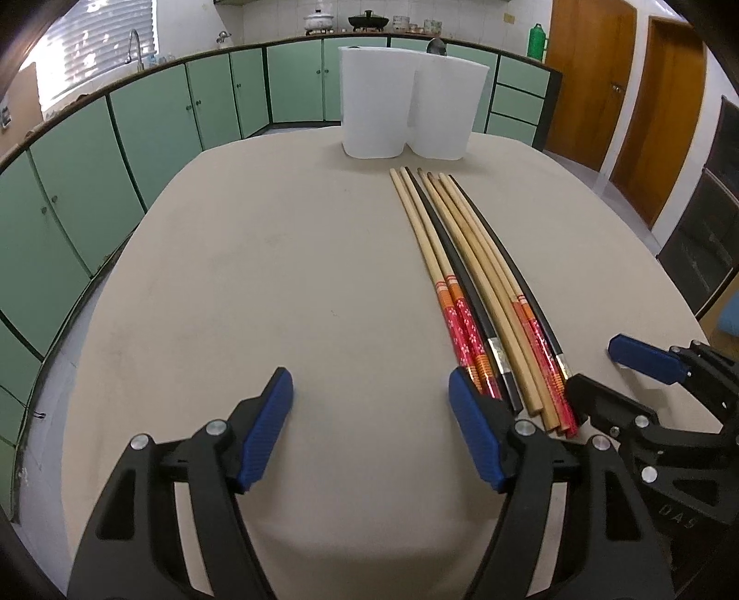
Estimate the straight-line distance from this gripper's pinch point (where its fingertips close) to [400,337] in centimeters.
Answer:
2.3

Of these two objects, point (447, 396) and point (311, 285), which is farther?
point (311, 285)

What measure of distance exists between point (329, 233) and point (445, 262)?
0.08 meters

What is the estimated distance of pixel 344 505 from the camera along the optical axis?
87mm

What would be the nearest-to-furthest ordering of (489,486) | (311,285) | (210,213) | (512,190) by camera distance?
(489,486), (311,285), (210,213), (512,190)

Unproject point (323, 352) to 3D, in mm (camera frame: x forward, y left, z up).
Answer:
(129, 23, -23)

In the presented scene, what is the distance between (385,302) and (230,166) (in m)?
0.26

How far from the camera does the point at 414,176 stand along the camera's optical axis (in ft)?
0.80

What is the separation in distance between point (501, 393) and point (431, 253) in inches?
3.68

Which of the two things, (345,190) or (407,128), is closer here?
(345,190)

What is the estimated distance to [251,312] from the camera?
142mm

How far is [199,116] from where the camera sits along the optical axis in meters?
1.08

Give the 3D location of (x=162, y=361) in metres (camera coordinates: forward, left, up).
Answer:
(0.120, 0.113, -0.032)

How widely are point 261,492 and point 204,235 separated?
18.1cm

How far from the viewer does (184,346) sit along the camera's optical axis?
126 mm

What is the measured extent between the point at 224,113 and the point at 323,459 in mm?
1932

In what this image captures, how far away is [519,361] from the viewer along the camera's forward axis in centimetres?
12.2

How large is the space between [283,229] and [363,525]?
0.18 meters

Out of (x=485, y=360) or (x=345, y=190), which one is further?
(x=345, y=190)

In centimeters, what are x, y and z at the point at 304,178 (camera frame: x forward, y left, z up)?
(23.7, 6.2, 11.4)

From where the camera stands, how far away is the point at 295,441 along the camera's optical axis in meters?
0.10

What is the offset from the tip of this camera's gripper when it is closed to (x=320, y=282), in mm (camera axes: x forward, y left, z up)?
(26, 28, 46)

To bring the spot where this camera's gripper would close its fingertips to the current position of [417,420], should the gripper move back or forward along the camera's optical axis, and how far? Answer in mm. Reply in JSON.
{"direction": "back", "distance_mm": 21}

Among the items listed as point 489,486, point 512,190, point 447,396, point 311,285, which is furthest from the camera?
point 512,190

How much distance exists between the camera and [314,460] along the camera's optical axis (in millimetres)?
98

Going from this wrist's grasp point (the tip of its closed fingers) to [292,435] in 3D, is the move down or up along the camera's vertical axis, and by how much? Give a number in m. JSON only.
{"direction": "down", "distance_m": 0.019}

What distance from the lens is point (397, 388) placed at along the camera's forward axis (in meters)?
0.12
